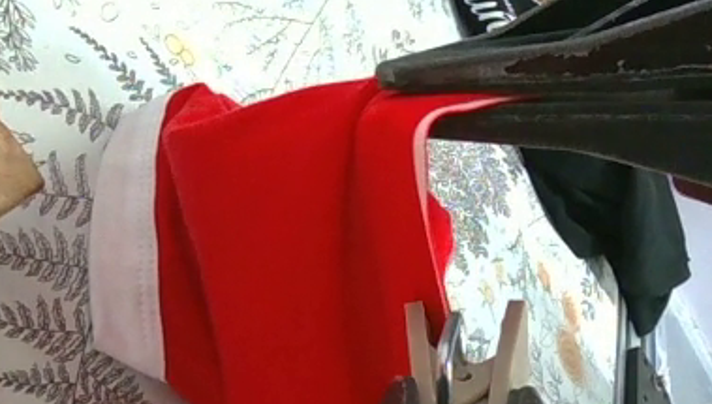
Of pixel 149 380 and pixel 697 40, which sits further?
pixel 149 380

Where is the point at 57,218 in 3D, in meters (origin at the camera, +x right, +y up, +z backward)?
(-0.082, -0.006, -0.241)

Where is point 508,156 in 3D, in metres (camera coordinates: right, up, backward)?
(0.106, 0.031, -0.554)

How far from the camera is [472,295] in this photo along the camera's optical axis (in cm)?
43.0

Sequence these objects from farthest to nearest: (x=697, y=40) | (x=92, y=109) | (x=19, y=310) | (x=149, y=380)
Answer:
(x=92, y=109), (x=149, y=380), (x=19, y=310), (x=697, y=40)

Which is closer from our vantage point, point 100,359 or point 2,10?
point 100,359

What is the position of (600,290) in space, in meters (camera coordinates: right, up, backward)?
(0.192, -0.069, -0.614)

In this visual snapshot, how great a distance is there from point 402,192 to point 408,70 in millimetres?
24

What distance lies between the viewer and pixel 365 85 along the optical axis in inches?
6.55

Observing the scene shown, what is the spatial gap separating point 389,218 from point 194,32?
0.20m

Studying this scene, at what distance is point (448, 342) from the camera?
150 mm

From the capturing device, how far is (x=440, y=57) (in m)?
0.16

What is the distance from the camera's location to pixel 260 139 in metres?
0.17

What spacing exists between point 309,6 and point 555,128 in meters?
0.28

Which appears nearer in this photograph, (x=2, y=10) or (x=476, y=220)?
(x=2, y=10)

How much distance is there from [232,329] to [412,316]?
0.178ft

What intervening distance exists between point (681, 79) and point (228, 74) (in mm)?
222

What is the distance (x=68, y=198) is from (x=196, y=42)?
3.97 inches

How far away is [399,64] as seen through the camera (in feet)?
0.53

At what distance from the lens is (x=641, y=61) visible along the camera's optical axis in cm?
14.1

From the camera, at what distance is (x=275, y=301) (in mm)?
183

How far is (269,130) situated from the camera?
0.17 metres

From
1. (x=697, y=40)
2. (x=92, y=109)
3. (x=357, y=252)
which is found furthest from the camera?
(x=92, y=109)
